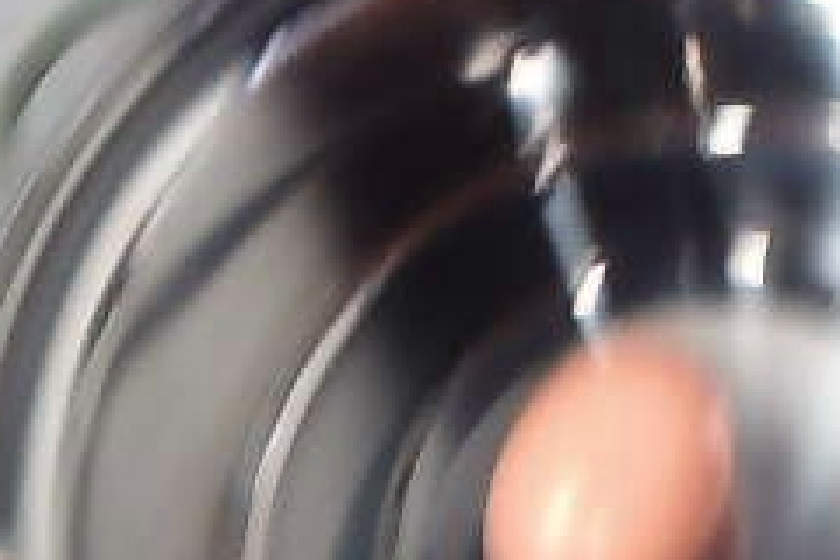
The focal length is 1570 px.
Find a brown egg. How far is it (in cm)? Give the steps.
Position in the image: (614, 474)
Endpoints: (491, 490), (733, 490)
Size in the image = 733 - 491 = 242 px
Real size: about 4.5 cm
Distance = focal length * real size / size in the image = 1570 * 4.5 / 242 = 29.2 cm
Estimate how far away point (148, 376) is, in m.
0.286
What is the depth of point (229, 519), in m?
0.301
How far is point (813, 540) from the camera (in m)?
0.339
